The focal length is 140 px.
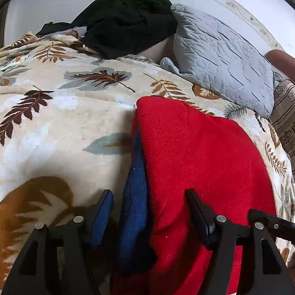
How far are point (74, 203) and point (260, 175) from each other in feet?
0.692

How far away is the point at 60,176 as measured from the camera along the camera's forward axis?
11.2 cm

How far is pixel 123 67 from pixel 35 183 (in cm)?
32.4

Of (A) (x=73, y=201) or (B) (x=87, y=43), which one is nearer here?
(A) (x=73, y=201)

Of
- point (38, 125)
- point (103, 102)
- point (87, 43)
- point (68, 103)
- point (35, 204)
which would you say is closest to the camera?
point (35, 204)

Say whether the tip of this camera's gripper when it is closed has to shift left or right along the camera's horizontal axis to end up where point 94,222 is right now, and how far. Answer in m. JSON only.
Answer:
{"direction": "left", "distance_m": 0.031}

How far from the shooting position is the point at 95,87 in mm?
219

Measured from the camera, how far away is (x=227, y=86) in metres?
0.373

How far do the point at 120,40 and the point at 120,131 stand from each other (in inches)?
14.58

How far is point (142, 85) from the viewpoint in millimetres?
283

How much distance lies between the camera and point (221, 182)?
117mm

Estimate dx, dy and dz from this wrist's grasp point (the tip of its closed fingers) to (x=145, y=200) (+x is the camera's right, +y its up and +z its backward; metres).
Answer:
(-0.001, 0.004, 0.032)

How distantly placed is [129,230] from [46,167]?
0.100m

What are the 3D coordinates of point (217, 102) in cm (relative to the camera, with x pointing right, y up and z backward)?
(21.9, 14.6, -38.6)

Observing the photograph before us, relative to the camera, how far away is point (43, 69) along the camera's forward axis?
21.9cm

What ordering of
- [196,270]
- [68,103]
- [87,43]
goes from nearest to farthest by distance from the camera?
[196,270], [68,103], [87,43]

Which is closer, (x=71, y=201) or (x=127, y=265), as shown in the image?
(x=127, y=265)

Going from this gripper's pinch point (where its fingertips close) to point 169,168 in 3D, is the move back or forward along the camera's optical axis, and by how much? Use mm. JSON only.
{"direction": "back", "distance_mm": 19}

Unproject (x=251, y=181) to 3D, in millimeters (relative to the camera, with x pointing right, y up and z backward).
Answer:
(121, -37, -125)

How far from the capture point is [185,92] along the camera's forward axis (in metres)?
0.336

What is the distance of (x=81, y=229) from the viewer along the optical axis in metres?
0.063

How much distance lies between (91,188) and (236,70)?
1.783 ft

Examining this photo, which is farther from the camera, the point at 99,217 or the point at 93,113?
the point at 93,113

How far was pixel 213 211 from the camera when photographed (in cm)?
7.8

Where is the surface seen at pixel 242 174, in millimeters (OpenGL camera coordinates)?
(106, -28, -127)

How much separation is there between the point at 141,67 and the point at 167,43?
19.3 centimetres

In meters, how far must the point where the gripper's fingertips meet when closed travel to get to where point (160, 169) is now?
0.036
